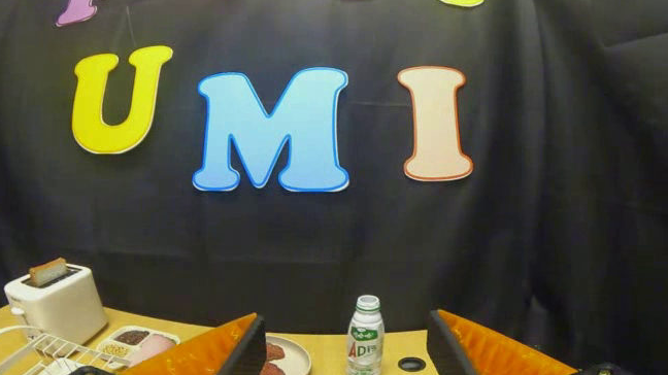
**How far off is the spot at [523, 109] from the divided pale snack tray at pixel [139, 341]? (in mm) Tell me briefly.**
About 1083 millimeters, straight-line.

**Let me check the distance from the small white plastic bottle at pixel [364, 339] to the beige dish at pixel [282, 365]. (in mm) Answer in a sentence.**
It comes to 197 millimeters.

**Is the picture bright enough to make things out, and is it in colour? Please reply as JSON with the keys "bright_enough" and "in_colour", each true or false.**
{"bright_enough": true, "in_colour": true}

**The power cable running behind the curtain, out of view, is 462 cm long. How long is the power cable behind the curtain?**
The power cable behind the curtain is 462 cm long.

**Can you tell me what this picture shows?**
It shows a tabletop with a white toaster holding bread, some food on dishes and a white bottle, in front of a black curtain with colourful letters on it, with orange gripper fingers reaching in from the bottom.

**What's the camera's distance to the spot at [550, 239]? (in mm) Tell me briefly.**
Depth: 728 millimeters.

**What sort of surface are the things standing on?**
They are standing on a light wood-coloured tabletop.

